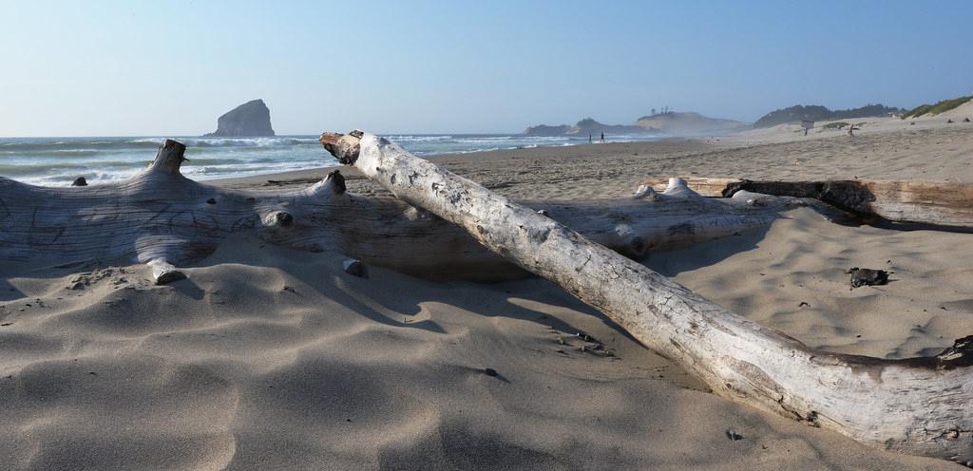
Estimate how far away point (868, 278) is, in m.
3.389
